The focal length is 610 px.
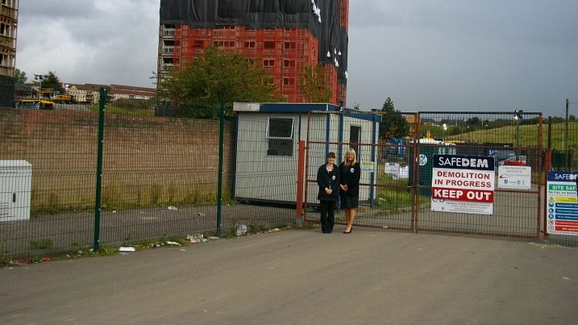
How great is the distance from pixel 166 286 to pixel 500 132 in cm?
830

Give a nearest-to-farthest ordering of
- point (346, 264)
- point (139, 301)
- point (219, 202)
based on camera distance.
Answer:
1. point (139, 301)
2. point (346, 264)
3. point (219, 202)

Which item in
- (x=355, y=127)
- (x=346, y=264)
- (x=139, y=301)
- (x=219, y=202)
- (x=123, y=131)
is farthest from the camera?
(x=355, y=127)

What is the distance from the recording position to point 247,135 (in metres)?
17.6

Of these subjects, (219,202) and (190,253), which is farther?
(219,202)

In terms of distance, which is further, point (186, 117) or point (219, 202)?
point (186, 117)

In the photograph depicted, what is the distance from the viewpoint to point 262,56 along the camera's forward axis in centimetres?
7168

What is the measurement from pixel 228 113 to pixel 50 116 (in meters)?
7.63

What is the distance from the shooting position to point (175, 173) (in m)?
14.4

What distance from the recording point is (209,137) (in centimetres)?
1744

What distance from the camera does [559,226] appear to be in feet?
39.9

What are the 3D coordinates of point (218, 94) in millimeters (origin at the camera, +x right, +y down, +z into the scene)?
(-3232, -3122, 28328)

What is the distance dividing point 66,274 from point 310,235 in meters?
5.64

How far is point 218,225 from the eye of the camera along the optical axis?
40.1 feet

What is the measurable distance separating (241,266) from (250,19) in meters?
64.0

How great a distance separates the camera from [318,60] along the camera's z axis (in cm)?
7657

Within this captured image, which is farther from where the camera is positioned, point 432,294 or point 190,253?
point 190,253

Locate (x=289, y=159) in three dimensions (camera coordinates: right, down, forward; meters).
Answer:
(0.00, -0.09, 16.97)

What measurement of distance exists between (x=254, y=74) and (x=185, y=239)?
829 inches

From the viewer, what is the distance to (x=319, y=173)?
44.2 ft

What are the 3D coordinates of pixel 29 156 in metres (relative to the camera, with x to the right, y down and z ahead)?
(-5.40, -0.12, 12.82)

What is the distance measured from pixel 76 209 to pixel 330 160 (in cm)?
538

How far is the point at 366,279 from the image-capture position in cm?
847
